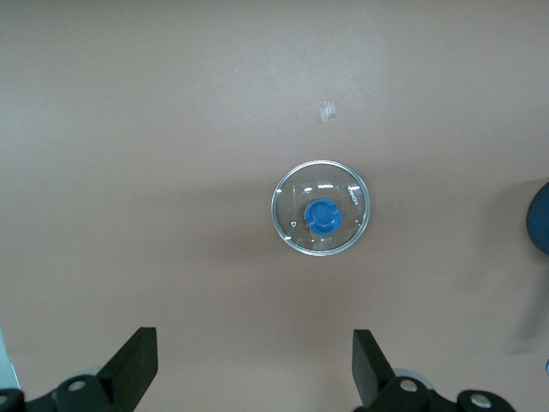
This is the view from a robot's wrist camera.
Seen from the camera, the surface at (194, 264) lies at a depth of 62 cm.
The estimated depth of the surface at (274, 348) from the camera is 66 cm.
Looking through the camera, the surface at (46, 286) is about 65 cm away.
The z-distance from the camera to the surface at (213, 282) is 63 cm.
The Euclidean distance from the surface at (70, 239) to the surface at (499, 176) measures 78 cm.
